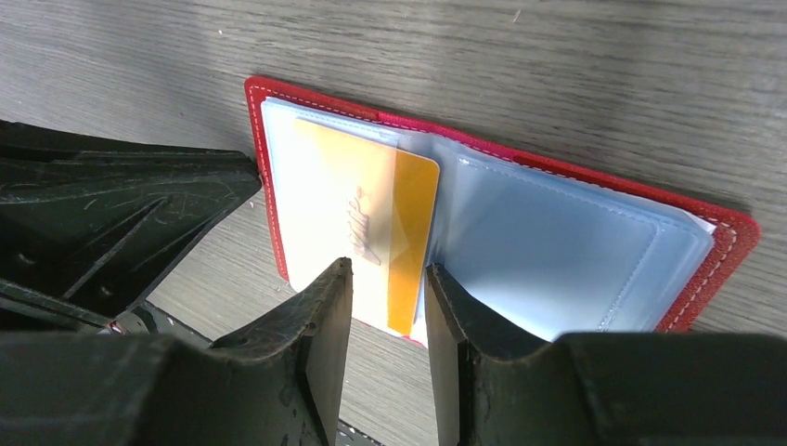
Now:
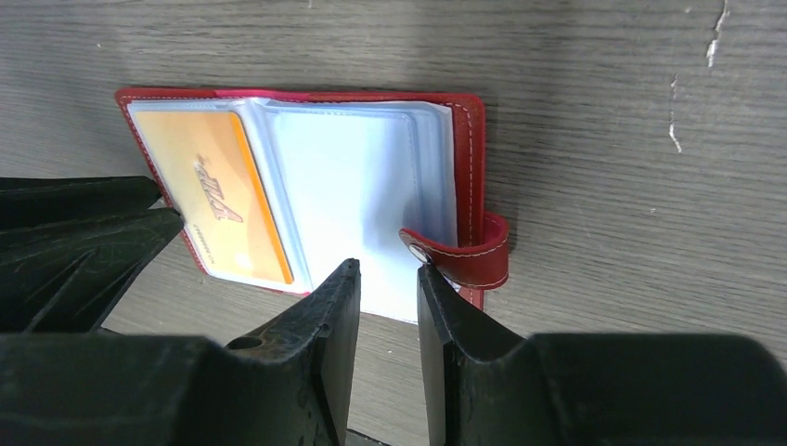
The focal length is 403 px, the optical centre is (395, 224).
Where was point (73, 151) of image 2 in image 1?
[163, 137]
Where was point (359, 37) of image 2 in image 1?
[572, 67]
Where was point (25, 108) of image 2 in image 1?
[121, 86]
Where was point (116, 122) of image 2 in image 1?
[219, 115]
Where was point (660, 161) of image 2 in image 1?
out of view
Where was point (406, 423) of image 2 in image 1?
out of view
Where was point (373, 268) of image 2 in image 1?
hidden
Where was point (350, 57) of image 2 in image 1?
[550, 88]
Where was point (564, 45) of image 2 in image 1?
out of view
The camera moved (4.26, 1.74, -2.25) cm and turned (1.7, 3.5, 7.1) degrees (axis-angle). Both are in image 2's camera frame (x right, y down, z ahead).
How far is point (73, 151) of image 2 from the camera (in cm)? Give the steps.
In image 1: (163, 137)
Lens distortion: small
Corrected for the turn = (163, 137) rotated by (-1.7, -3.5, -7.1) degrees = (122, 178)
Parallax in x = 122 - 73 = 49 px
Pixels from centre = 122 - 395 = -273 px
Depth = (focal length · move right - pixels from centre · move ahead) / parallax = (403 · 4.26 - (-273) · (-2.25)) / 49 = (1716.78 - 614.25) / 49 = 1102.53 / 49 = 22.5 cm
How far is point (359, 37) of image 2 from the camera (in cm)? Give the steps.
In image 1: (572, 67)
Lens distortion: small
Corrected for the turn = (572, 67) rotated by (-1.7, -3.5, -7.1) degrees = (522, 66)
Parallax in x = 522 - 359 = 163 px
Pixels from centre = 522 - 395 = 127 px
Depth = (focal length · move right - pixels from centre · move ahead) / parallax = (403 · 4.26 - 127 · (-2.25)) / 163 = (1716.78 - (-285.75)) / 163 = 2002.53 / 163 = 12.3 cm
